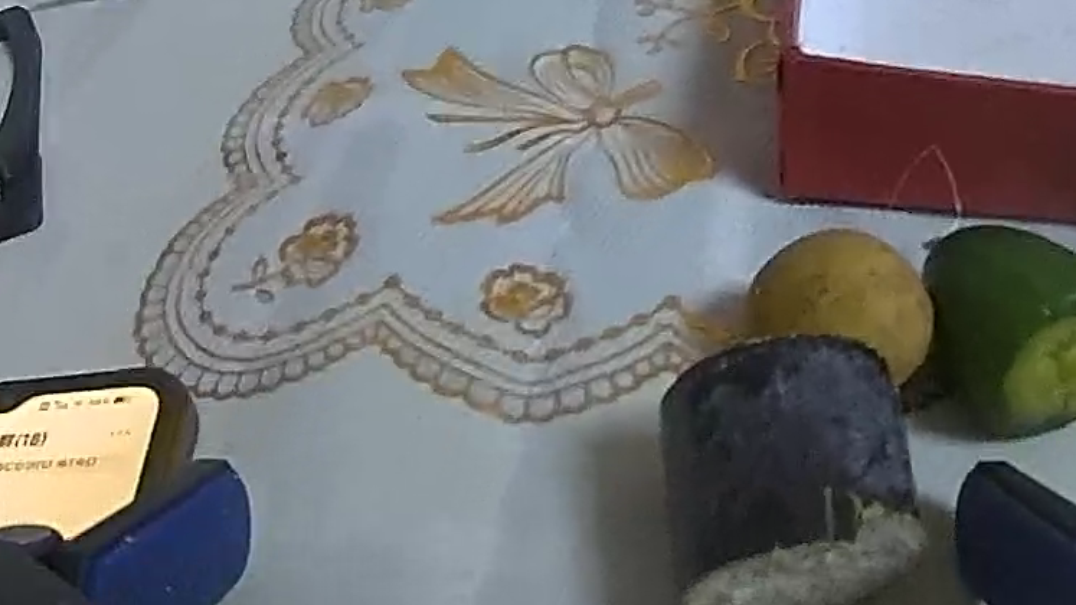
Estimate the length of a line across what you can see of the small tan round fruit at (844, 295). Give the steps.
True size ≈ 2.9 cm
Edge pixels: (761, 269), (932, 324)
Apparent size = √((932 − 761)² + (324 − 269)²) = 180 px
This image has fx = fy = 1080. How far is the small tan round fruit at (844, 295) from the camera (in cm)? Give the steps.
Distance = focal length × true size ÷ apparent size = 1080 × 2.9 ÷ 180 = 17.4 cm
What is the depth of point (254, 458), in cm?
17.4
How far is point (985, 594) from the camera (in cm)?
12.3
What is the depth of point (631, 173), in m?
0.23
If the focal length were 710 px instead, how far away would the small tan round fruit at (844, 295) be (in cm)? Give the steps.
Distance = focal length × true size ÷ apparent size = 710 × 2.9 ÷ 180 = 11.4 cm
